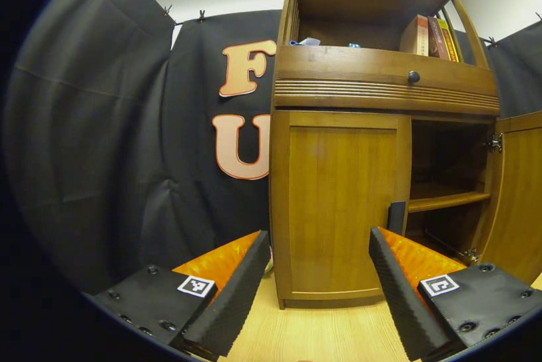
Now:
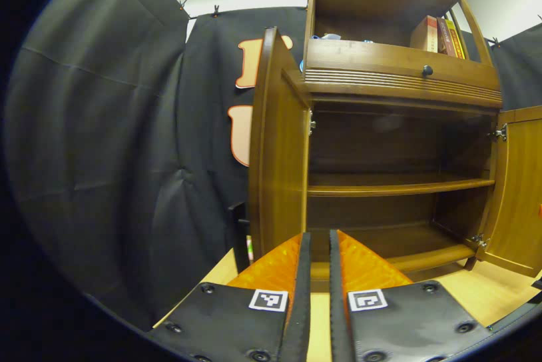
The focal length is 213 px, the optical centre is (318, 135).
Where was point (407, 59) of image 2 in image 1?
[391, 64]
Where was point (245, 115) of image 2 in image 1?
[230, 125]
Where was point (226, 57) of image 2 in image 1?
[210, 64]
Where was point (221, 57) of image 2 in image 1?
[205, 64]
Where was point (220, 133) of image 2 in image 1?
[205, 142]
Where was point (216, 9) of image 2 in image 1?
[202, 14]
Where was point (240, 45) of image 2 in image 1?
[225, 51]
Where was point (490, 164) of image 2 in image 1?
[485, 176]
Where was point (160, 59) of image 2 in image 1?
[143, 68]
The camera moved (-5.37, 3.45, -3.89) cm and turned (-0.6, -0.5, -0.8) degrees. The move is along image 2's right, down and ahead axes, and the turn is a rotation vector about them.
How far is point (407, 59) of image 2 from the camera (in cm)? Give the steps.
Same point in image 1: (391, 64)
Lens distortion: too large to triangulate
Estimated depth ≈ 46.9 cm
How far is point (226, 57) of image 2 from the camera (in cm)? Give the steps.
Same point in image 1: (210, 64)
Lens distortion: too large to triangulate
Estimated depth ≈ 101.1 cm
